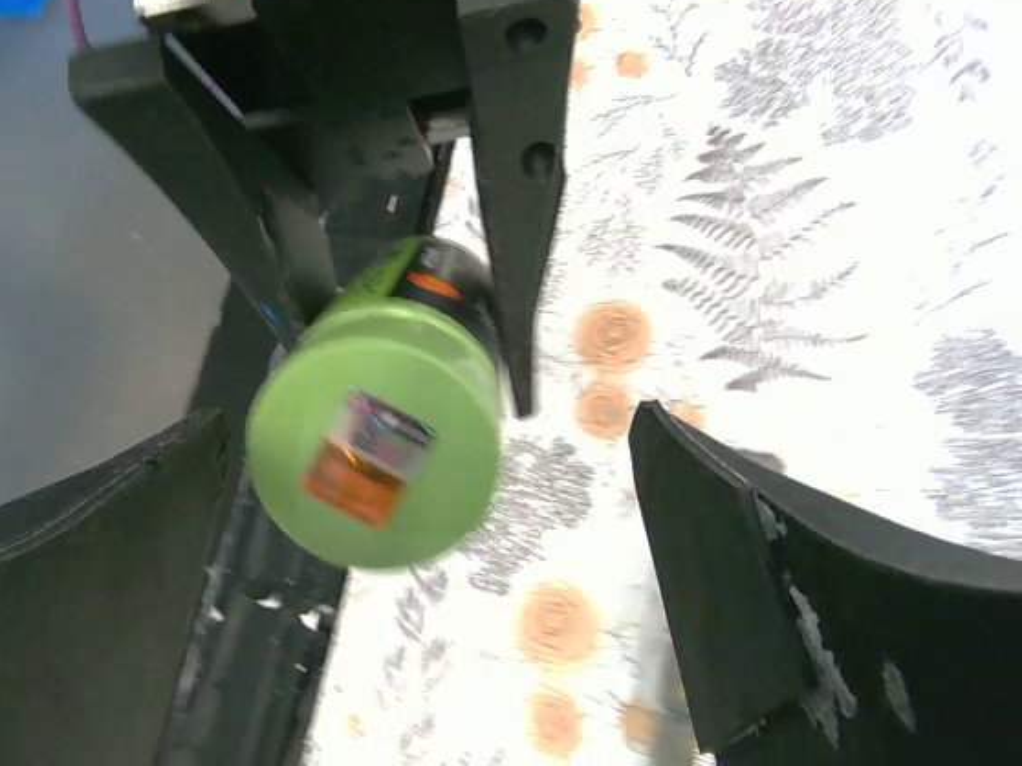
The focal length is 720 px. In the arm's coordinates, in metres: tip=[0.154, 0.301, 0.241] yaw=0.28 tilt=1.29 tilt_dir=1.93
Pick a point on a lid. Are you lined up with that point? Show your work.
Lid: pixel (380, 438)
Where the gripper would land if it went straight down: (429, 426)
Offset right in the picture ≈ -0.006 m
Offset up in the picture ≈ -0.006 m
Picture right, in the arm's axes = (cos(yaw), sin(yaw)) = (cos(0.28), sin(0.28)) = (0.961, 0.276)
Picture up, in the arm's axes = (-sin(yaw), cos(yaw)) = (-0.276, 0.961)
Move = offset right × picture right + offset up × picture up = -0.006 × (0.961, 0.276) + (-0.006) × (-0.276, 0.961) = (-0.004, -0.007) m
Goal = tip + move = (0.154, 0.301) + (-0.004, -0.007) = (0.150, 0.294) m
Length of the move = √((-0.004)² + (-0.007)²) = 0.008 m
Lined up (within 0.02 m)? 0.008 < 0.02, so yes
